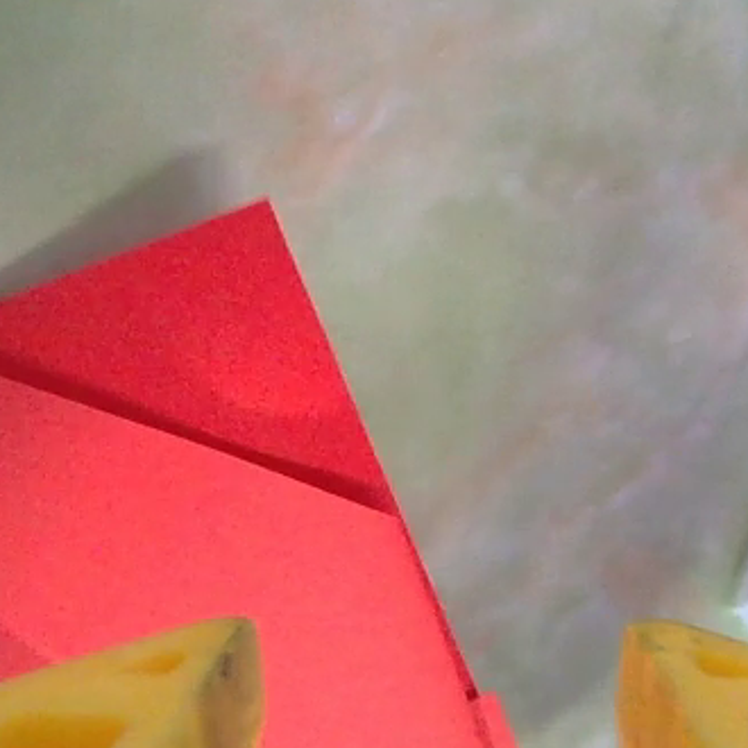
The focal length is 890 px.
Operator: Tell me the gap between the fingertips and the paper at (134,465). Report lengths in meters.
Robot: ~0.067 meters
